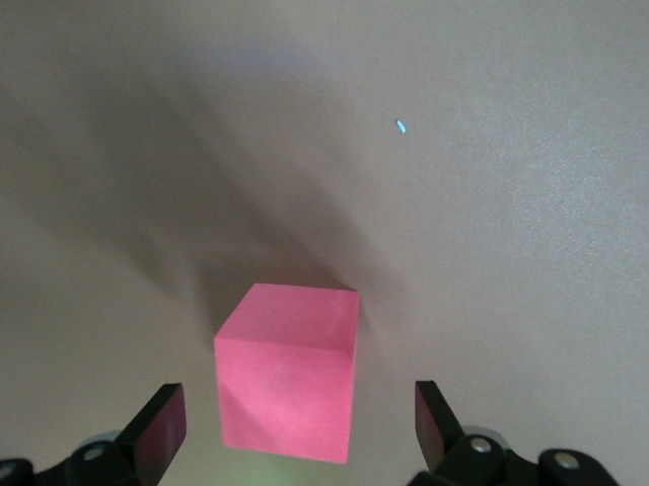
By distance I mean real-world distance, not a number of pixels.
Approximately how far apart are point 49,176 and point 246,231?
0.374 ft

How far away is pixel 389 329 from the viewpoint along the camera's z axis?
214mm

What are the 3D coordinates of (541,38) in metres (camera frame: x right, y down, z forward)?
(0.091, -0.087, 0.164)

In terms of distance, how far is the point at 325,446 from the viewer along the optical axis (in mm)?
164

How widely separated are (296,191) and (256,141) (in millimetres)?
32

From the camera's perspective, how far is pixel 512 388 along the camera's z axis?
0.707 ft

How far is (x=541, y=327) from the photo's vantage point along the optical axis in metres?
0.203

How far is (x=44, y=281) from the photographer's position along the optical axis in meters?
0.234

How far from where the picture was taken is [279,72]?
0.182m

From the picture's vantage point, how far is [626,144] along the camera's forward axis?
0.565 feet

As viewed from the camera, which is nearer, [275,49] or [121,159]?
[275,49]

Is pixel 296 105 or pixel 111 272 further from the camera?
pixel 111 272

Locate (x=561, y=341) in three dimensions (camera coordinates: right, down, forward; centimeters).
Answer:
(12.3, 5.1, 20.4)

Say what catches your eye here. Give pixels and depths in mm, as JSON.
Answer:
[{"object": "red cube", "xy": [289, 376], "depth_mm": 156}]

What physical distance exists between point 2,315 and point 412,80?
0.279 metres

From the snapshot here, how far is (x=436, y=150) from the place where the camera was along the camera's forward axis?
0.601ft

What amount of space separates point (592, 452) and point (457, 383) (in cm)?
8.8
